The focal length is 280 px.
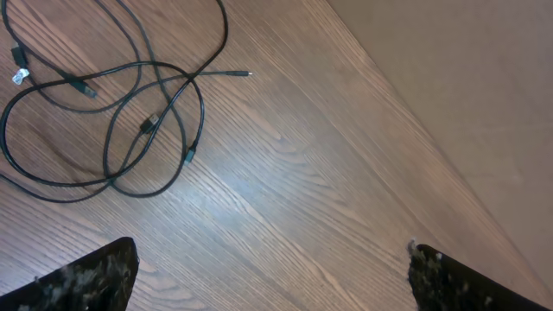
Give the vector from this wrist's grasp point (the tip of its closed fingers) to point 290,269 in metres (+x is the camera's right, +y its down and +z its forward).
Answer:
(0.024, 0.164, 0.394)

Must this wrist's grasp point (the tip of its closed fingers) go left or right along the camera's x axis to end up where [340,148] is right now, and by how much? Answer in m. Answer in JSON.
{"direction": "right", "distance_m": 0.121}

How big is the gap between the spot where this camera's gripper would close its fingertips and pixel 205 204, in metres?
0.360

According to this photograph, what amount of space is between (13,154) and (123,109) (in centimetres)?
13.7

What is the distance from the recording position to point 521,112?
1.487 feet

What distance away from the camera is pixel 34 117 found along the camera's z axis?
356mm

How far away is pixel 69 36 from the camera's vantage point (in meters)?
0.372

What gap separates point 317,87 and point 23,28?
429 mm

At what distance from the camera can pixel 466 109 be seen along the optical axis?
20.21 inches

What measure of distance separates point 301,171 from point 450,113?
12.57 inches

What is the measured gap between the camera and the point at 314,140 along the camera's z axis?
0.512 metres

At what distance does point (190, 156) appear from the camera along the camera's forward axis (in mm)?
424

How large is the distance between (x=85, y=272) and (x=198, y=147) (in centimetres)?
37.3

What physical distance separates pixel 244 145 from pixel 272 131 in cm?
5.6

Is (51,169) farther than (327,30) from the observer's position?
No

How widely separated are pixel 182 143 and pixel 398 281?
51.2 cm

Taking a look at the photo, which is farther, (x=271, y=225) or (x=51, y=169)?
(x=271, y=225)

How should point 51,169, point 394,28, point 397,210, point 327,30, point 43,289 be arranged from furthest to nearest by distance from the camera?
point 397,210
point 327,30
point 394,28
point 51,169
point 43,289

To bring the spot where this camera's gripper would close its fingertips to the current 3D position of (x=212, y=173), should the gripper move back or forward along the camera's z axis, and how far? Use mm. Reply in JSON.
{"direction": "forward", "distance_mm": 345}

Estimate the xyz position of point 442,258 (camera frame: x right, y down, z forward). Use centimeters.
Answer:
(4.7, 2.9, 8.0)

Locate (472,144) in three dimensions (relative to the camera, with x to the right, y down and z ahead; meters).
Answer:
(0.398, -0.023, 0.568)

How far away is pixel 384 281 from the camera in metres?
0.569

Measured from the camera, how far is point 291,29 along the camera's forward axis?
0.499m

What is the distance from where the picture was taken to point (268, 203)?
0.475 metres

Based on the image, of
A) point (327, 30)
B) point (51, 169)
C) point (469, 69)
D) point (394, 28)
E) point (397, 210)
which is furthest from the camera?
point (397, 210)

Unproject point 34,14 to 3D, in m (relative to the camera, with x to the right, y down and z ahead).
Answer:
(-0.312, -0.182, 0.358)

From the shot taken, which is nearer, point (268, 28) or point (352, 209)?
point (268, 28)
